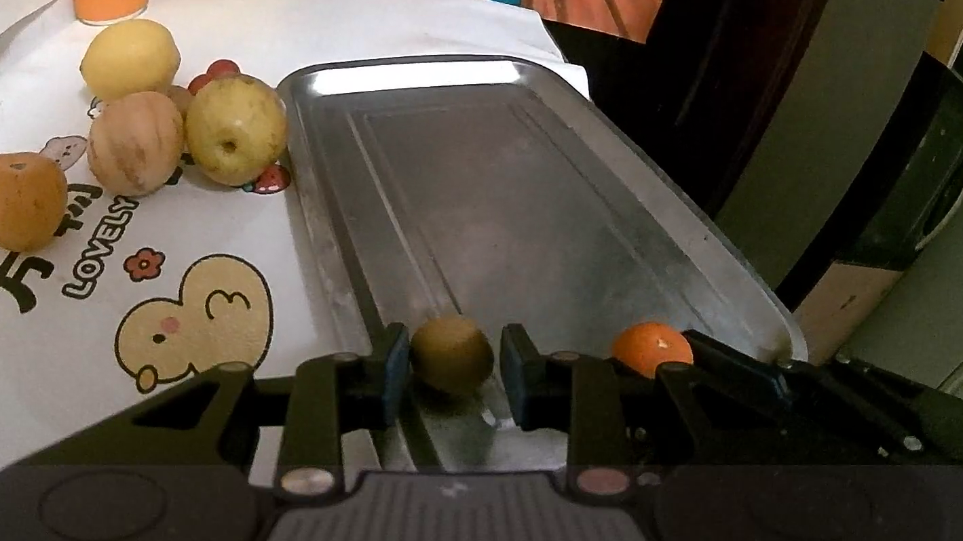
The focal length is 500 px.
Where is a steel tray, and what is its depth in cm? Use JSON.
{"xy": [417, 69], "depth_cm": 34.6}
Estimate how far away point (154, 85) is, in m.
0.25
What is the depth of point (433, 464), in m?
0.15
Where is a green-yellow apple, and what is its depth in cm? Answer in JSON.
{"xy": [237, 130], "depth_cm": 20.2}
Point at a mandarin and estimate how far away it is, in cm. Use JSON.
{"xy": [651, 346], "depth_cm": 16.8}
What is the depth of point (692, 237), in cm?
25.4
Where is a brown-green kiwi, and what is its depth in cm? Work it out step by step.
Location: (450, 354)
Opposite edges: (416, 329), (485, 381)
Size in the image = sqrt((485 - 416)^2 + (381 - 329)^2) = 86 px
Physical size: about 2.8 cm
Depth = focal length * physical size / size in the image = 500 * 2.8 / 86 = 16.3 cm
